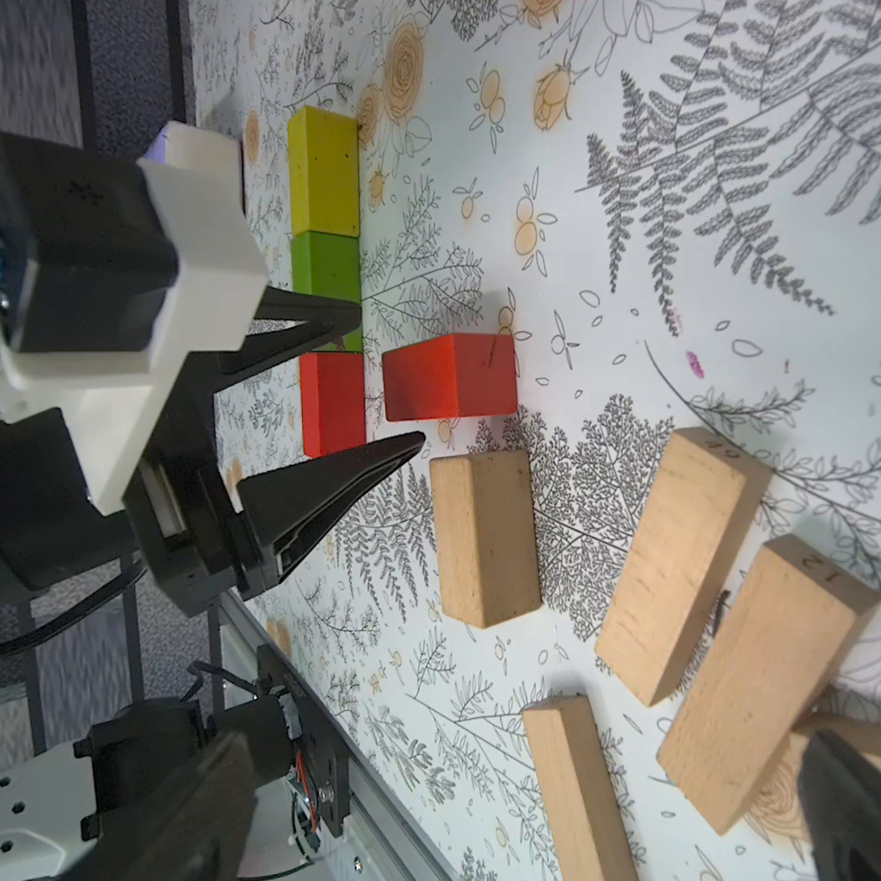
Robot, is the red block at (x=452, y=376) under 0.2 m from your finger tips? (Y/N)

Y.

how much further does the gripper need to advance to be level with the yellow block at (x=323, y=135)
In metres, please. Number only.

0.278

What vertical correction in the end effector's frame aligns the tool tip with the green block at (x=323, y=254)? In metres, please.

up by 0.035

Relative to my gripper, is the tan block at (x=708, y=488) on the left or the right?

right

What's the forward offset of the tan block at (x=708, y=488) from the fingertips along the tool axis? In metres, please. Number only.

0.063

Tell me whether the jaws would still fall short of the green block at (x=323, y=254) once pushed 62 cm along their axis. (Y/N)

N.

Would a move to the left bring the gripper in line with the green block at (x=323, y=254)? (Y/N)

Y.

